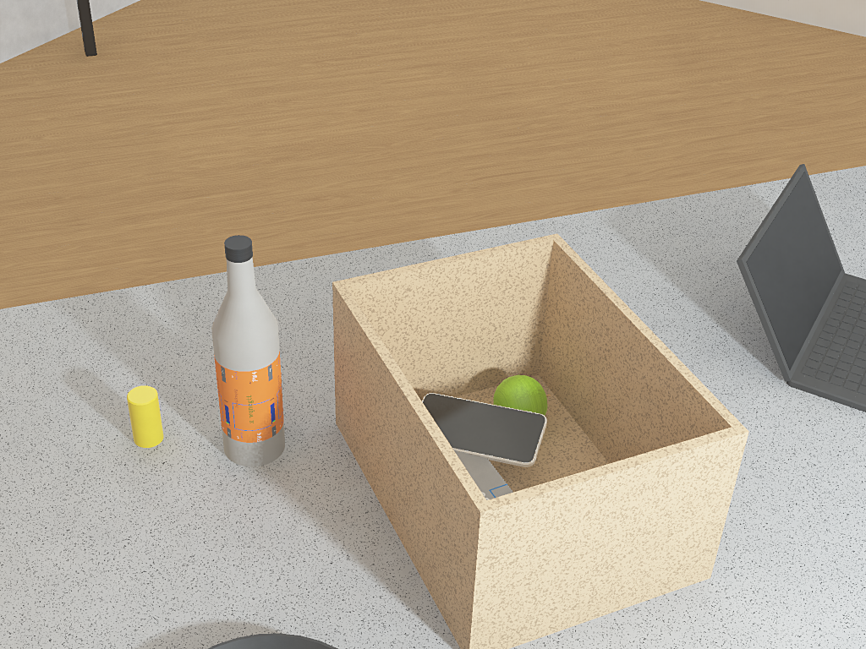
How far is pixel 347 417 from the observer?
141.9 cm

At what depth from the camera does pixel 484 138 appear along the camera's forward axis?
11.564ft

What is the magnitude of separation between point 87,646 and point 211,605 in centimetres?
13.1

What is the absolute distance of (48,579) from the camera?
49.54 inches

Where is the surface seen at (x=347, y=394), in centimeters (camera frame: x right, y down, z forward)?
(-10.4, 8.5, 139.6)

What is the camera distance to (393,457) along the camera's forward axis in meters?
1.274

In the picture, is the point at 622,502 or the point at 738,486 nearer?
the point at 622,502

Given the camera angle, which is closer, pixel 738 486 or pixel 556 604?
pixel 556 604

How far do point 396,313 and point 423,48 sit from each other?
2.823m

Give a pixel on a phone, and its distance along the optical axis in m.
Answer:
(488, 428), 1.395 m

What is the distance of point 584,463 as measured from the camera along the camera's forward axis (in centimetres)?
142.9

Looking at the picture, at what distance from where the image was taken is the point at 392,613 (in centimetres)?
123.7

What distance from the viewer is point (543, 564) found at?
1143mm

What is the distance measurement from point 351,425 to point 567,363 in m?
0.290

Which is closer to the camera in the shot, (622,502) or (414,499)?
(622,502)

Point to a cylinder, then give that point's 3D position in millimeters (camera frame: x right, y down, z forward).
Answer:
(145,417), at (-350, 112, 1399)

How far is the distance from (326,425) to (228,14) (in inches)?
122.41

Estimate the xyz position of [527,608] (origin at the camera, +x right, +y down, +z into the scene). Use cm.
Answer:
(9.6, 29.0, 117.6)

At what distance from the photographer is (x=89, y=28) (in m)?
3.853
